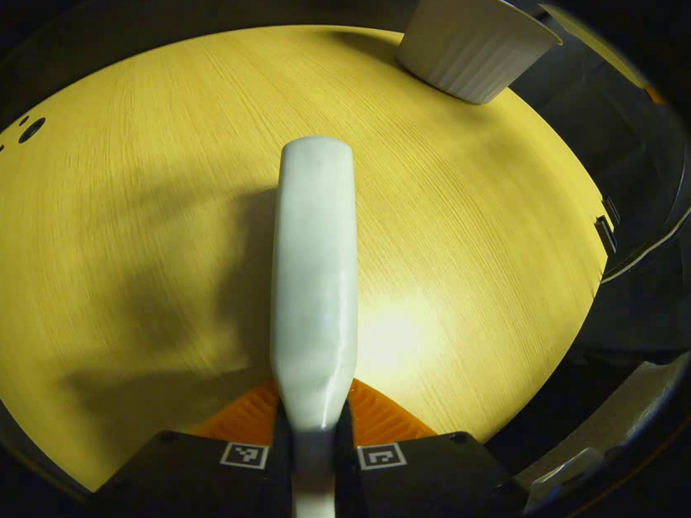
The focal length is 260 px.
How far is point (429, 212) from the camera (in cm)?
18.6
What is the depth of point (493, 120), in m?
0.25
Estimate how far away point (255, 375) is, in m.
0.14
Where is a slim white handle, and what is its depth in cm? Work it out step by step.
Position in the image: (316, 267)
Edges: (271, 344), (356, 344)
Size in pixels = 356 - 271 = 85 px
Physical size ~ 3.3 cm
Depth = focal length * physical size / size in pixels = 260 * 3.3 / 85 = 10.1 cm
